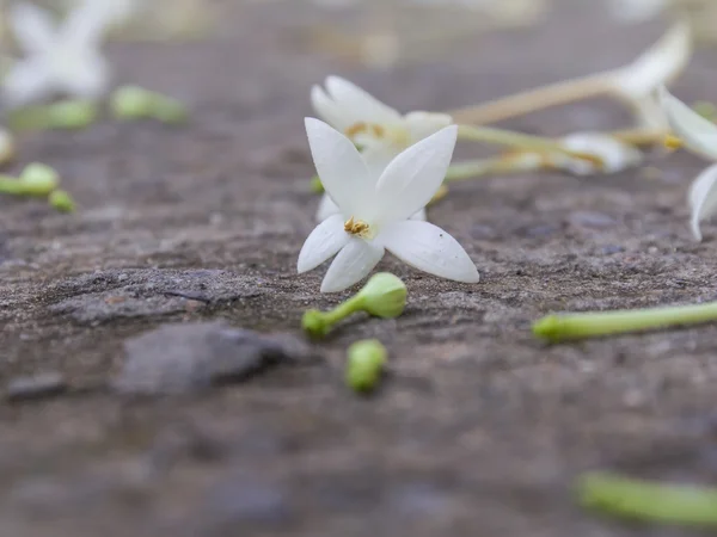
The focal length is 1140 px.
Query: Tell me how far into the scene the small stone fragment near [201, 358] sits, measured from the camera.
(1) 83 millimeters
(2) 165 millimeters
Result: 2
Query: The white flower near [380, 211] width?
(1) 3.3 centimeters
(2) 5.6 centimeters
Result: 1
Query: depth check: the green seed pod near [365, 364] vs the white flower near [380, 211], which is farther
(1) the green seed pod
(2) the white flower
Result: 2
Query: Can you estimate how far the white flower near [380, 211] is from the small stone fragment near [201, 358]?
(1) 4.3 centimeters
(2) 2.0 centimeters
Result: 1
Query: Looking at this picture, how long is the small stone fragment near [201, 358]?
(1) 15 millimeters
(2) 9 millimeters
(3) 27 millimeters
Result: 3
